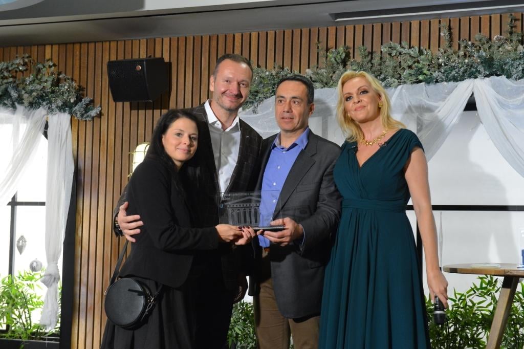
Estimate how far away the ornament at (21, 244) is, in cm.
545.0
